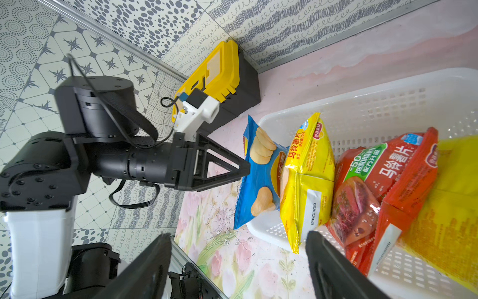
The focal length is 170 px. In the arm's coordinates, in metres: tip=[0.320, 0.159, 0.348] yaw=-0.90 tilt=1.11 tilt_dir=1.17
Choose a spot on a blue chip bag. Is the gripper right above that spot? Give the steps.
Blue chip bag: pixel (258, 198)
Going straight down, the gripper lands at: (337, 237)
Gap right in the image ≈ -0.087 m
Gap up in the image ≈ 0.048 m
Image right, in the arm's axes = (cos(yaw), sin(yaw)) = (cos(-0.90), sin(-0.90)) = (0.622, -0.783)
Image up, in the arm's axes = (-sin(yaw), cos(yaw)) = (0.783, 0.622)
Move = gap right × image right + gap up × image up = -0.087 × (0.622, -0.783) + 0.048 × (0.783, 0.622) = (-0.017, 0.098) m
New position = tip + move = (0.320, 0.159) + (-0.017, 0.098) = (0.303, 0.257) m
Length of the move = √((-0.017)² + 0.098²) = 0.099 m
Lined up (within 0.02 m)? 0.099 ≥ 0.02, so no
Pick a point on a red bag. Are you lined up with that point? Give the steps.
Red bag: pixel (386, 176)
Going straight down, the gripper lands at: (337, 237)
Gap right in the image ≈ 0.069 m
Gap up in the image ≈ 0.056 m
Image right, in the arm's axes = (cos(yaw), sin(yaw)) = (cos(-0.90), sin(-0.90)) = (0.622, -0.783)
Image up, in the arm's axes = (-sin(yaw), cos(yaw)) = (0.783, 0.622)
Move = gap right × image right + gap up × image up = 0.069 × (0.622, -0.783) + 0.056 × (0.783, 0.622) = (0.087, -0.019) m
New position = tip + move = (0.320, 0.159) + (0.087, -0.019) = (0.407, 0.140) m
Length of the move = √(0.087² + (-0.019)²) = 0.089 m
Lined up (within 0.02 m)? 0.089 ≥ 0.02, so no
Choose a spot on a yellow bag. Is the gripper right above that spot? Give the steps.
Yellow bag: pixel (309, 167)
Going straight down, the gripper lands at: (337, 237)
Gap right in the image ≈ -0.007 m
Gap up in the image ≈ 0.082 m
Image right, in the arm's axes = (cos(yaw), sin(yaw)) = (cos(-0.90), sin(-0.90)) = (0.622, -0.783)
Image up, in the arm's axes = (-sin(yaw), cos(yaw)) = (0.783, 0.622)
Move = gap right × image right + gap up × image up = -0.007 × (0.622, -0.783) + 0.082 × (0.783, 0.622) = (0.060, 0.056) m
New position = tip + move = (0.320, 0.159) + (0.060, 0.056) = (0.380, 0.215) m
Length of the move = √(0.060² + 0.056²) = 0.082 m
Lined up (within 0.02 m)? 0.082 ≥ 0.02, so no
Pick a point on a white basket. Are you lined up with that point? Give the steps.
White basket: pixel (371, 114)
Going straight down, the gripper lands at: (337, 237)
Gap right in the image ≈ 0.076 m
Gap up in the image ≈ 0.189 m
Image right, in the arm's axes = (cos(yaw), sin(yaw)) = (cos(-0.90), sin(-0.90)) = (0.622, -0.783)
Image up, in the arm's axes = (-sin(yaw), cos(yaw)) = (0.783, 0.622)
Move = gap right × image right + gap up × image up = 0.076 × (0.622, -0.783) + 0.189 × (0.783, 0.622) = (0.195, 0.058) m
New position = tip + move = (0.320, 0.159) + (0.195, 0.058) = (0.515, 0.217) m
Length of the move = √(0.195² + 0.058²) = 0.203 m
Lined up (within 0.02 m)? 0.203 ≥ 0.02, so no
